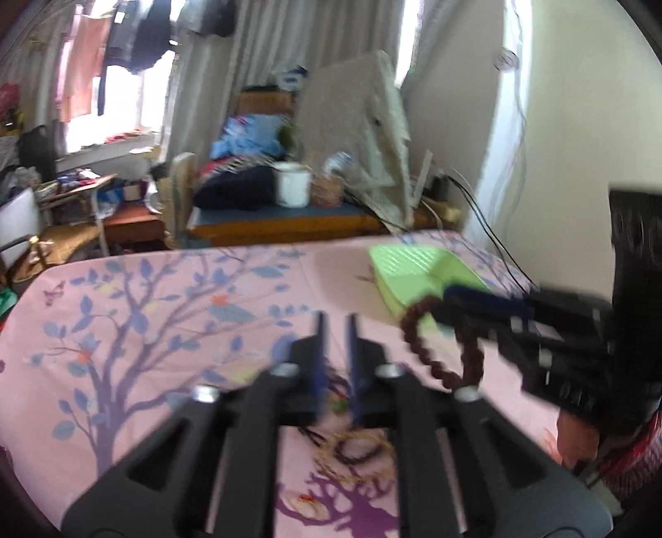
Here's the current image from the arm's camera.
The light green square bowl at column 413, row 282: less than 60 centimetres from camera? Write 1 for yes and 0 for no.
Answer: 1
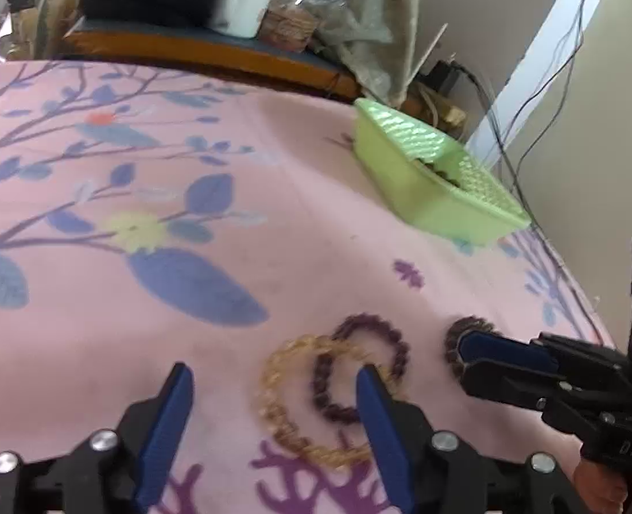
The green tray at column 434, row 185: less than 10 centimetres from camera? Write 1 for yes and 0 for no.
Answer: 0
